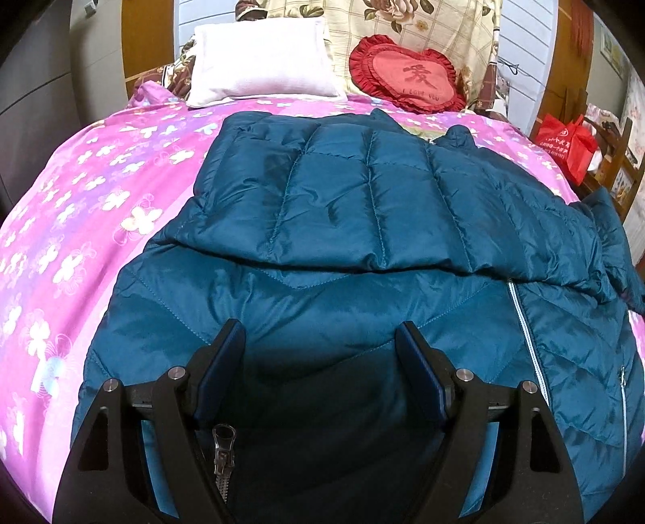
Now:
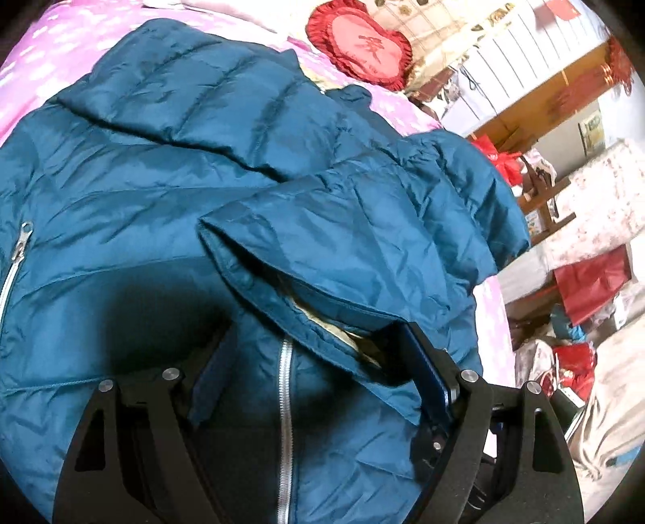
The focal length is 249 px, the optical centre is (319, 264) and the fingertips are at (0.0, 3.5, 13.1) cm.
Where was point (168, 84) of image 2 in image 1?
[319, 195]
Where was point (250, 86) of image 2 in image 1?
[397, 170]
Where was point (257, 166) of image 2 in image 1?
[476, 269]
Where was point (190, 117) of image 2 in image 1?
[381, 234]
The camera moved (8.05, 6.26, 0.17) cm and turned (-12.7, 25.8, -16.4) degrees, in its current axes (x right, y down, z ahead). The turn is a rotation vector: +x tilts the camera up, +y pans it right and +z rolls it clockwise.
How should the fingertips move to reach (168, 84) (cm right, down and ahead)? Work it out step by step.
Match in image 1: (319, 195)
Lens distortion: too large to triangulate
Depth by eye ≈ 14.7 cm
Right of the camera ≈ -13.5 cm
Down from the camera ≈ -16.1 cm
From the fingertips = (right, down, depth) − fingertips = (-13.5, -16.1, 14.7) − (0.0, 3.5, 13.1) = (-13.5, -19.6, 1.6) cm
Is that point where the fingertips would close? no
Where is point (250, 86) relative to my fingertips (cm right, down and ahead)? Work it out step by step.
Match in image 1: (397, 170)
Lens distortion: too large to triangulate
Depth by eye ≈ 19.9 cm
Right of the camera ≈ -7.1 cm
Down from the camera ≈ -18.2 cm
From the fingertips = (right, down, depth) − fingertips = (-7.1, -18.2, 19.9) − (0.0, 3.5, 13.1) = (-7.1, -21.7, 6.8) cm
Is that point where the fingertips would close? no
